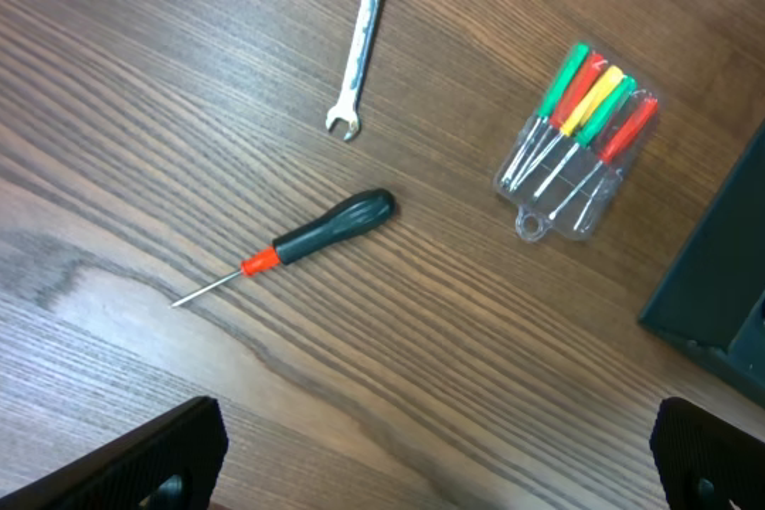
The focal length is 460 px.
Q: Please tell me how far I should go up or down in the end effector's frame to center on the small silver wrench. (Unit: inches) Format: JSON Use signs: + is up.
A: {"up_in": 1.1}
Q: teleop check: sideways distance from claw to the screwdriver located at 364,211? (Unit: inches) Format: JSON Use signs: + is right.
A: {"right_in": -1.8}
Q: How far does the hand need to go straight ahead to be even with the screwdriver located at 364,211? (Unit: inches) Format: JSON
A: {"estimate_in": 7.2}
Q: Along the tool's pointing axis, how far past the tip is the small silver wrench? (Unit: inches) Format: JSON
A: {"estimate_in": 8.6}
